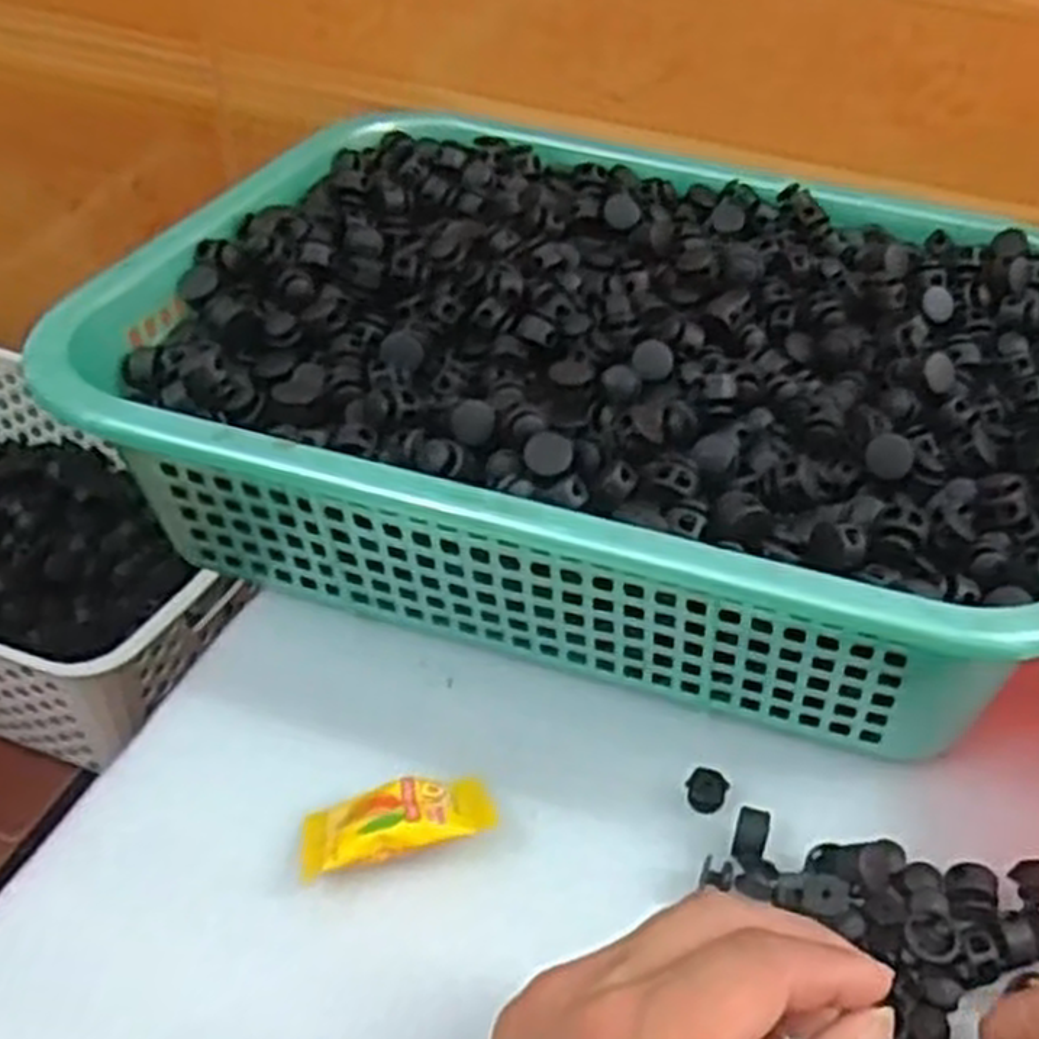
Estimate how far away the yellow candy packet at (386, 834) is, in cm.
37.1
